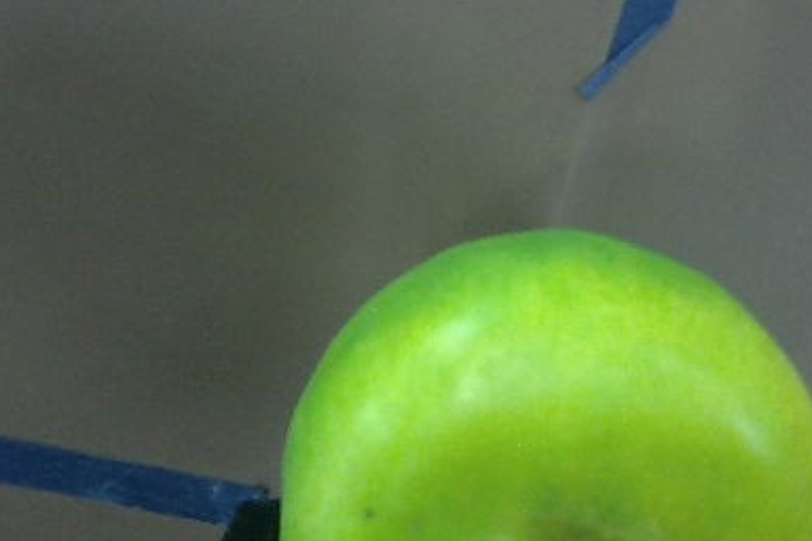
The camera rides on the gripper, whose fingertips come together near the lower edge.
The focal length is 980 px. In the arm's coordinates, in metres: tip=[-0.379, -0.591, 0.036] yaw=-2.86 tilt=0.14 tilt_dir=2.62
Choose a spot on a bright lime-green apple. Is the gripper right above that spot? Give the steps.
Bright lime-green apple: at (563, 470)
Going straight down, the gripper lands at: (548, 527)
Offset right in the image ≈ -0.003 m
Offset up in the image ≈ 0.024 m
Image right, in the arm's axes = (cos(yaw), sin(yaw)) = (cos(-2.86), sin(-2.86)) = (-0.961, -0.278)
Image up, in the arm's axes = (-sin(yaw), cos(yaw)) = (0.278, -0.961)
Move = offset right × image right + offset up × image up = -0.003 × (-0.961, -0.278) + 0.024 × (0.278, -0.961) = (0.010, -0.022) m
New position = tip + move = (-0.379, -0.591) + (0.010, -0.022) = (-0.369, -0.613) m
Length of the move = √(0.010² + (-0.022)²) = 0.024 m
Lined up (within 0.02 m)? 0.024 ≥ 0.02, so no
